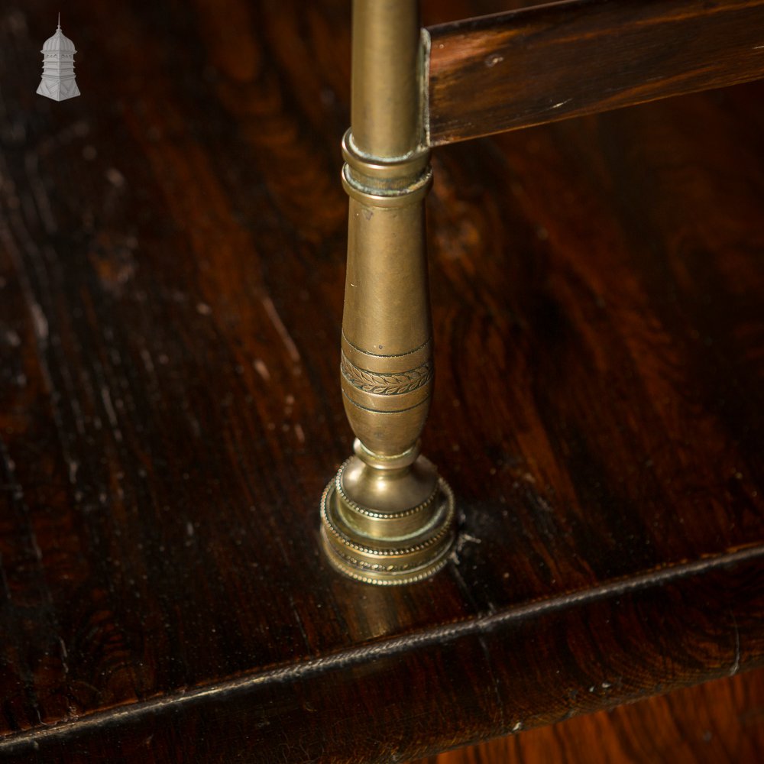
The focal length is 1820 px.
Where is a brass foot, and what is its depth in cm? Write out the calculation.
Pixel: (386, 519)
Opposite edges: (335, 477), (445, 563)
Span in the image = sqrt((445 - 335)^2 + (563 - 477)^2) = 140 px
Real span: about 3.7 cm
Distance = focal length * real span / span in the image = 1820 * 3.7 / 140 = 48.1 cm
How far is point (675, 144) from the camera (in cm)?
64.7
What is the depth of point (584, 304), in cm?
57.3
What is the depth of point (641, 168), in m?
0.634
